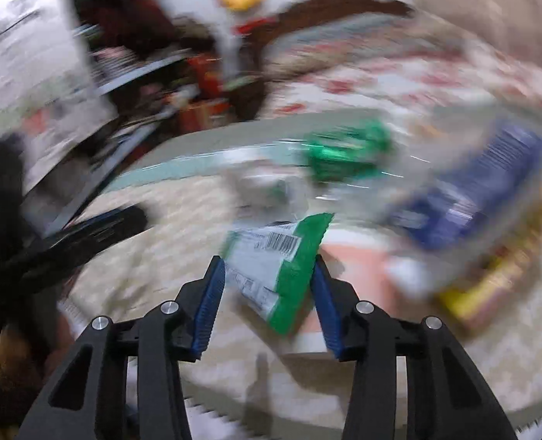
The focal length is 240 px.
Q: Let me know the depth of the spot at (173, 266).
(A) 623mm
(B) 397mm
(C) 252mm
A: C
Q: Let me know the depth of the spot at (200, 16).
(A) 803mm
(B) 1596mm
(C) 3169mm
(D) 404mm
A: B
Q: Let me know the depth of the spot at (223, 141).
(A) 295mm
(B) 499mm
(C) 846mm
A: B
